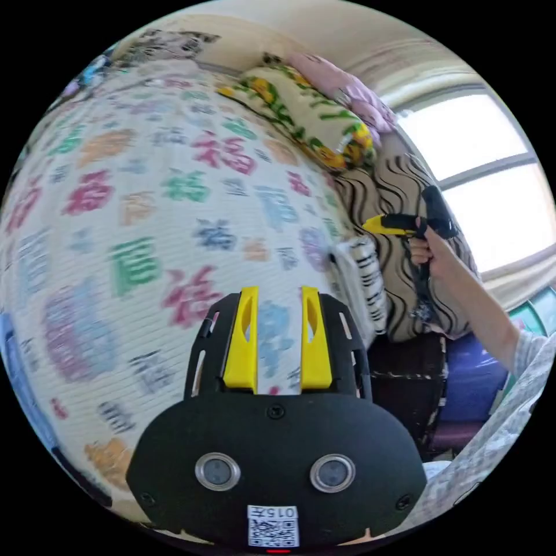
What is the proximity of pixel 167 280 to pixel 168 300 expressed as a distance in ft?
0.117

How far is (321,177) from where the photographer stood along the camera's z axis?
739mm

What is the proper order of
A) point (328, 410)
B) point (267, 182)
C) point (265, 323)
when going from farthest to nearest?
1. point (267, 182)
2. point (265, 323)
3. point (328, 410)

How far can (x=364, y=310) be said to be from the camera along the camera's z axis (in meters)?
0.537

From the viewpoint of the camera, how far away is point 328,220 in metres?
0.632

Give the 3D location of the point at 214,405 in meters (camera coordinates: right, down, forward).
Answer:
(-0.024, 0.044, 0.046)

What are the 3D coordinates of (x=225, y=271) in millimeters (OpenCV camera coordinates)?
(-112, -25, 314)

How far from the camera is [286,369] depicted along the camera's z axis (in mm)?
343

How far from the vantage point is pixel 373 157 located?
0.747 meters

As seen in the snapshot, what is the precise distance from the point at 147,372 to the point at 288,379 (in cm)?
28.8

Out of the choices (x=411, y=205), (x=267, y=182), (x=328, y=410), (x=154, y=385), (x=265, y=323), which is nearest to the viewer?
(x=328, y=410)

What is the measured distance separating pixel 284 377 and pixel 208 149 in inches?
25.61

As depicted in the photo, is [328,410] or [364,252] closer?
[328,410]

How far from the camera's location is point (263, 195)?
17.01 inches

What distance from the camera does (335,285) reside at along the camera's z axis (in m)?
0.536

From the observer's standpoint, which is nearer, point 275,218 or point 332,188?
point 275,218

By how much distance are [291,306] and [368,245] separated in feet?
1.330

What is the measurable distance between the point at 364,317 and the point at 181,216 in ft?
2.052

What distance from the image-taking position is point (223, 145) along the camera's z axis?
15.42 inches

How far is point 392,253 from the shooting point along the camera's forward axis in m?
0.704

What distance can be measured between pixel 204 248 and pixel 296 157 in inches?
26.79

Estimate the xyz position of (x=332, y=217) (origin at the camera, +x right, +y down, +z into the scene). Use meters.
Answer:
(0.224, -0.296, 0.662)

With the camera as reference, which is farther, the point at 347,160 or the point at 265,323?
the point at 347,160
